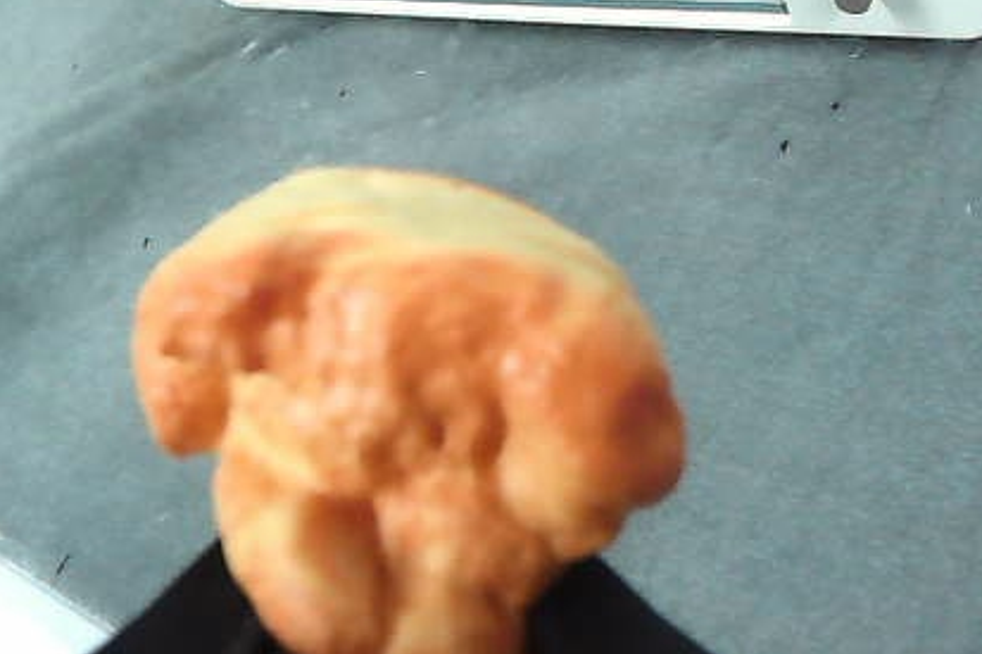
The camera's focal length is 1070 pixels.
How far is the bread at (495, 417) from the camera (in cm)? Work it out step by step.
True span ≈ 3.9 cm
Opposite edges: (229, 564), (655, 330)
Span in pixels = √((655 − 229)² + (564 − 330)²) = 486 px
Depth = focal length × true span / span in pixels = 1070 × 3.9 / 486 = 8.6 cm
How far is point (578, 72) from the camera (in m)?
0.449
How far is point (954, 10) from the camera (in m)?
0.332
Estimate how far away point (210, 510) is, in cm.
42.6
